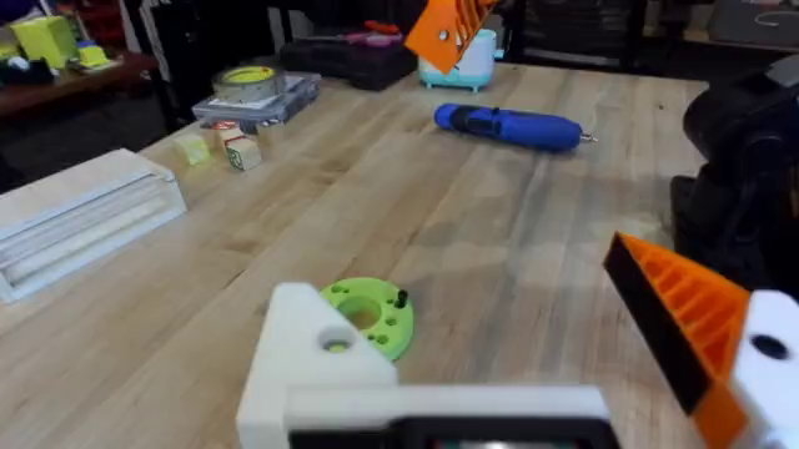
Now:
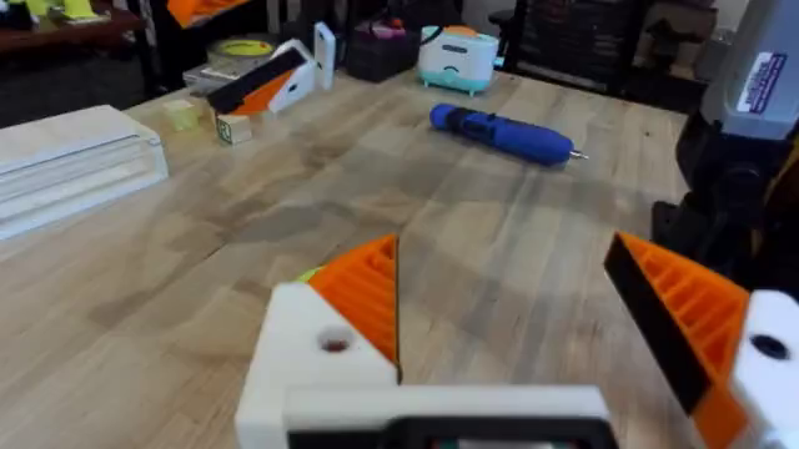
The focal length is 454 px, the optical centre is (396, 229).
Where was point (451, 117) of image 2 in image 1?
[454, 117]
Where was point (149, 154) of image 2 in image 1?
[165, 190]
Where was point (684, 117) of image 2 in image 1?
[699, 84]
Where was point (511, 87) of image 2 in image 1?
[515, 78]
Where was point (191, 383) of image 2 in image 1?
[222, 409]
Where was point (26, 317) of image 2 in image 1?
[66, 360]
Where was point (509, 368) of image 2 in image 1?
[533, 365]
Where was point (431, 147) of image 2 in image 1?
[438, 149]
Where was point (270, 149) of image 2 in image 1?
[281, 170]
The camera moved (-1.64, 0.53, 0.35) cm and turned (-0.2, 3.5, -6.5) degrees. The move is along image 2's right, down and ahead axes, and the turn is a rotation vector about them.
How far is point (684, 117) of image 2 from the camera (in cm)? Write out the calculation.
Match in image 1: (699, 84)
Lens distortion: small
With the camera's turn undone = (699, 84) rotated by (0.2, -3.5, 6.5) degrees = (675, 120)
Shift in x = 675 - 684 = -9 px, too small to triangulate
Depth ≈ 82.3 cm
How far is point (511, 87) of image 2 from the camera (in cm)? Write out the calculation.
Match in image 1: (515, 78)
Lens distortion: small
With the camera's turn undone = (515, 78) rotated by (0.2, -3.5, 6.5) degrees = (502, 91)
Shift in x = 502 - 511 = -9 px, too small to triangulate
Depth ≈ 87.0 cm
